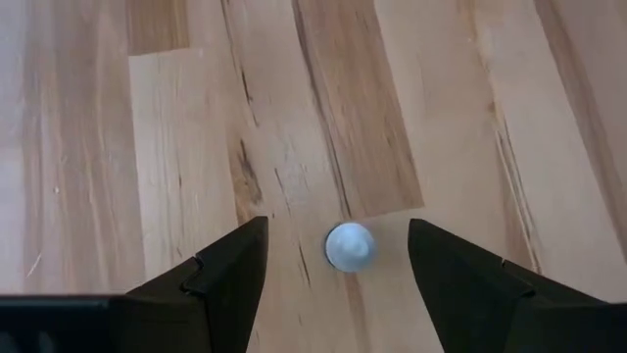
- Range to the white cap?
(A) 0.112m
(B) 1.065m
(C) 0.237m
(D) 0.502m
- A
